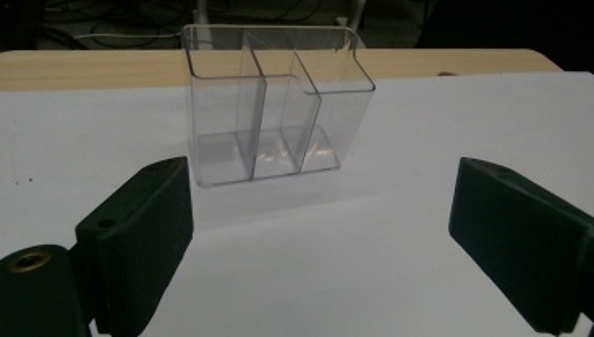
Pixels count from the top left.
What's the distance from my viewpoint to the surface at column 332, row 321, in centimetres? The surface at column 332, row 321 sits about 22.4 centimetres away.
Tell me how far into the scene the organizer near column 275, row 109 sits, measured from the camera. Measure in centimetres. I'd estimate 24.2 centimetres.
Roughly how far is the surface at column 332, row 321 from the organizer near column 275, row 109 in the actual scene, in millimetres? Roughly 145 millimetres in a straight line.
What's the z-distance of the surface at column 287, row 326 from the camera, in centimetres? Estimated at 21.8 centimetres.
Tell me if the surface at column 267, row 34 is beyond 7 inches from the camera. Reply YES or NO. YES.
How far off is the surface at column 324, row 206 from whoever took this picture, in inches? Roughly 11.1 inches.
